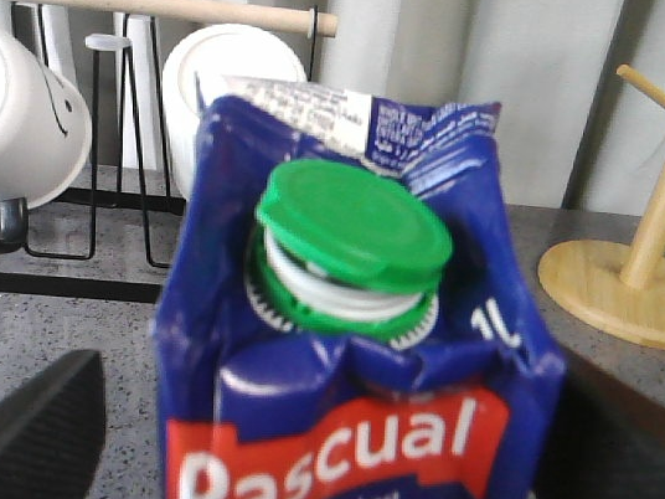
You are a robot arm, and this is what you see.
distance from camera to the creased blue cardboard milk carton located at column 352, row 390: 75 millimetres
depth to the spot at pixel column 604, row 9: 482 millimetres
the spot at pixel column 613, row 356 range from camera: 405 millimetres
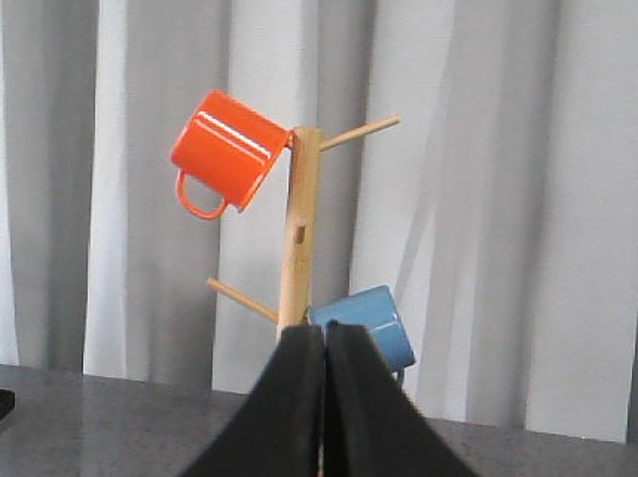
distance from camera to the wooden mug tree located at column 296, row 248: 563 millimetres
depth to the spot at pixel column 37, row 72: 713 millimetres
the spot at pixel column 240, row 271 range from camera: 741 millimetres
